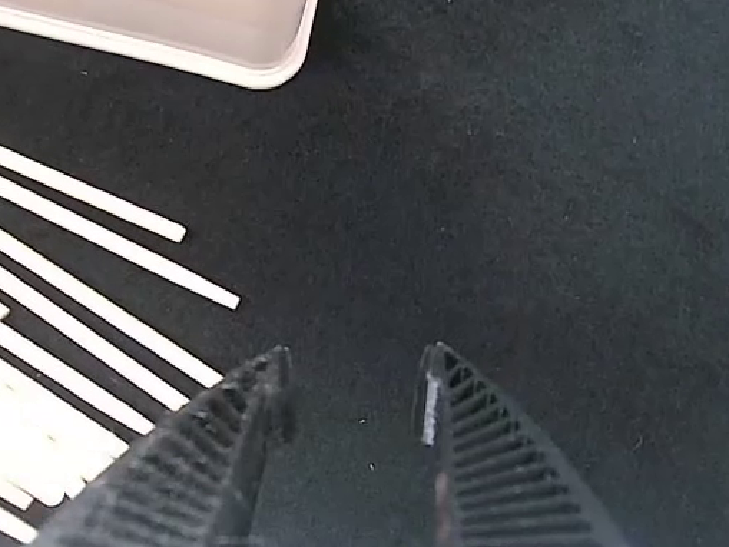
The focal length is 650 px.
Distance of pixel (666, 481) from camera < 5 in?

No.

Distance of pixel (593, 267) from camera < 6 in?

No.

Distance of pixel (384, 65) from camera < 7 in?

No.

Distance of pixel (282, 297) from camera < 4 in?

No.

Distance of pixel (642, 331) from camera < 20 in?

Yes.

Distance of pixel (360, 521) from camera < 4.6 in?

No.

